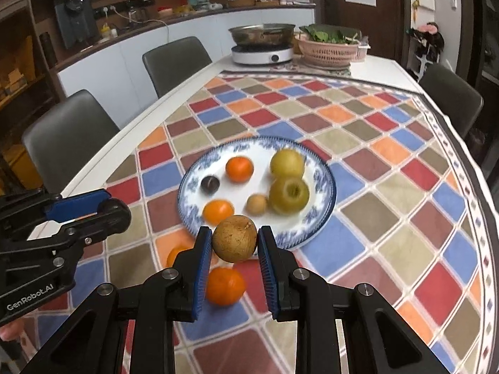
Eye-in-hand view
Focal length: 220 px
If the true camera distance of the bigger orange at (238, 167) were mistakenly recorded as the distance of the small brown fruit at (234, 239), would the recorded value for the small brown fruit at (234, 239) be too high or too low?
Too high.

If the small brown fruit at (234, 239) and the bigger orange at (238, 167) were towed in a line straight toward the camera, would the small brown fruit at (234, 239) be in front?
Yes.

